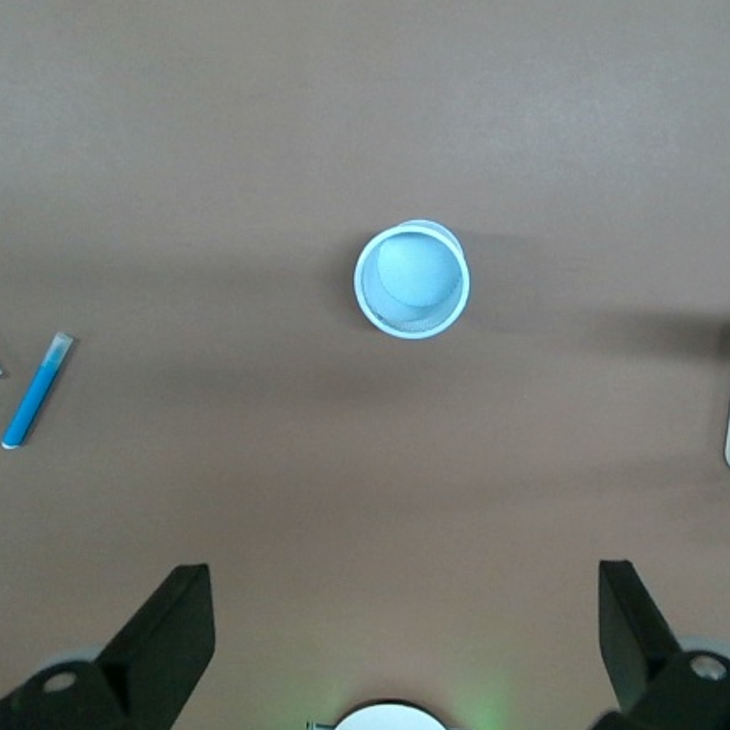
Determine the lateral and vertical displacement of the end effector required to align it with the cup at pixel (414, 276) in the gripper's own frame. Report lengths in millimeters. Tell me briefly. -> Go 17 mm left and 61 mm up.
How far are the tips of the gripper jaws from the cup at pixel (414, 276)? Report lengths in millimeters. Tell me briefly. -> Distance is 447 mm.
